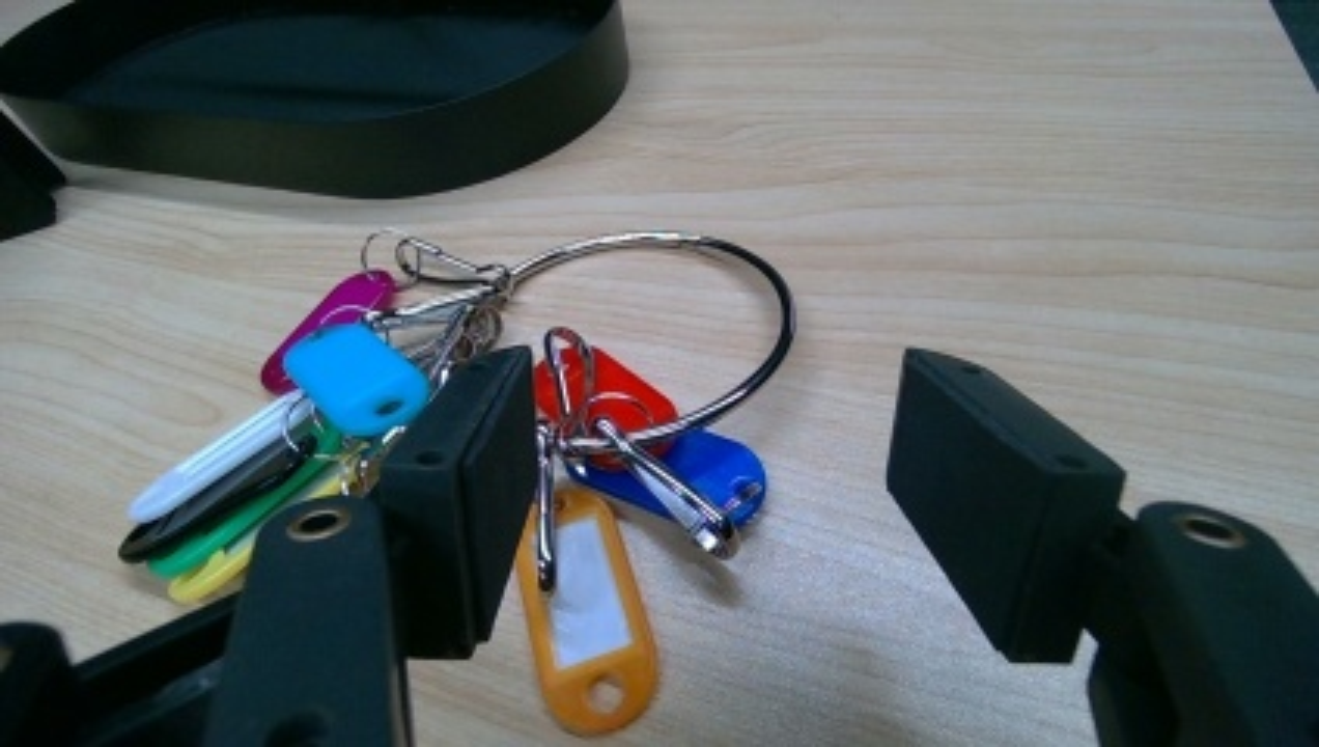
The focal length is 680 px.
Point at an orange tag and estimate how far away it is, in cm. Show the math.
Pixel: (589, 627)
Endpoints: (527, 623), (639, 599)
Apparent size = sqrt((639 - 527)^2 + (623 - 599)^2) = 115 px
Physical size: about 2.2 cm
Depth = focal length * physical size / apparent size = 680 * 2.2 / 115 = 13.0 cm
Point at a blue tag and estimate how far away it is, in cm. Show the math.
Pixel: (365, 384)
Endpoints: (322, 413), (388, 347)
Apparent size = sqrt((388 - 322)^2 + (413 - 347)^2) = 93 px
Physical size: about 2.1 cm
Depth = focal length * physical size / apparent size = 680 * 2.1 / 93 = 15.4 cm
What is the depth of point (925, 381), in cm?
9.2
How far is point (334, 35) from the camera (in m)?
0.340
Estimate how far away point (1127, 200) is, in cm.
18.9
